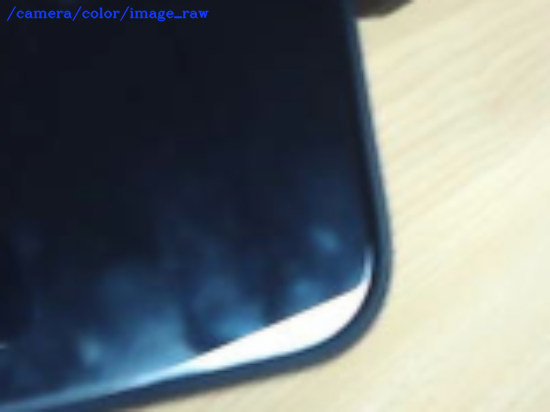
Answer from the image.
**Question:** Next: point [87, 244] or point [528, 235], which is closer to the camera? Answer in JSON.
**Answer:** {"answer": "point [87, 244]"}

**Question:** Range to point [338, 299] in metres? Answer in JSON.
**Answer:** {"answer_m": 0.105}

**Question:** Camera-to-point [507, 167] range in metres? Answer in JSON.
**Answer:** {"answer_m": 0.332}

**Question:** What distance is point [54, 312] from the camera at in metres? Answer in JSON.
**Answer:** {"answer_m": 0.093}

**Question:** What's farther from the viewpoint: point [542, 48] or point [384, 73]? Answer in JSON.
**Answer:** {"answer": "point [542, 48]"}

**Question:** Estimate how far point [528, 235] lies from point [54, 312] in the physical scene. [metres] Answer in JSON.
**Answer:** {"answer_m": 0.253}

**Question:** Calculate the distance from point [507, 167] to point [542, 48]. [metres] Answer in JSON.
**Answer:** {"answer_m": 0.080}

